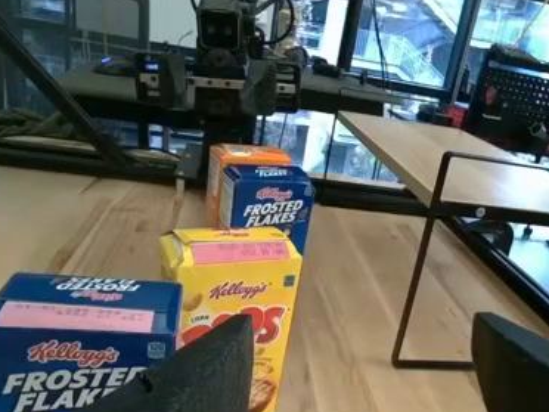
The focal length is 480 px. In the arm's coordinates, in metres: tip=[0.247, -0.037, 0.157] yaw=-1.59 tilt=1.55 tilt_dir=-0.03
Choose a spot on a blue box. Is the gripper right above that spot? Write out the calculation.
Blue box: at (70, 332)
Going straight down, the gripper lands: below the picture
Gap right in the picture ≈ -0.097 m
Gap up in the picture ≈ 0.059 m
Picture right, in the arm's axes = (cos(yaw), sin(yaw)) = (cos(-1.59), sin(-1.59)) = (-0.019, -1.000)
Picture up, in the arm's axes = (-sin(yaw), cos(yaw)) = (1.000, -0.019)
Move = gap right × picture right + gap up × picture up = -0.097 × (-0.019, -1.000) + 0.059 × (1.000, -0.019) = (0.061, 0.096) m
New position = tip + move = (0.247, -0.037) + (0.061, 0.096) = (0.308, 0.059) m
Distance to move = √(0.061² + 0.096²) = 0.114 m
Lined up (within 0.02 m)? 0.114 ≥ 0.02, so no
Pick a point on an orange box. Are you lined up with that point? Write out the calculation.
Orange box: at (228, 154)
Going straight down, the gripper lands: below the picture
Gap right in the picture ≈ -0.092 m
Gap up in the picture ≈ 0.343 m
Picture right, in the arm's axes = (cos(yaw), sin(yaw)) = (cos(-1.59), sin(-1.59)) = (-0.019, -1.000)
Picture up, in the arm's axes = (-sin(yaw), cos(yaw)) = (1.000, -0.019)
Move = gap right × picture right + gap up × picture up = -0.092 × (-0.019, -1.000) + 0.343 × (1.000, -0.019) = (0.345, 0.085) m
New position = tip + move = (0.247, -0.037) + (0.345, 0.085) = (0.592, 0.048) m
Distance to move = √(0.345² + 0.085²) = 0.355 m
Lined up (within 0.02 m)? 0.355 ≥ 0.02, so no
